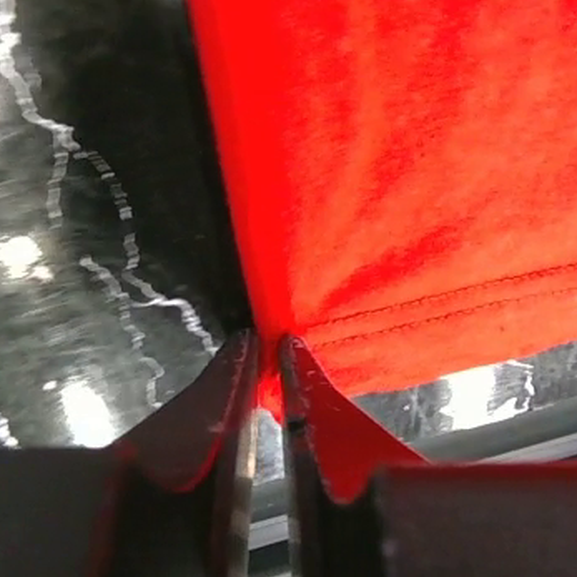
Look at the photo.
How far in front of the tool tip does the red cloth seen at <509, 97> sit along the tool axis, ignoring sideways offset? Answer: 3.1 centimeters
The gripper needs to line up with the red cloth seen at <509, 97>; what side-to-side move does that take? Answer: right 4.9 centimeters
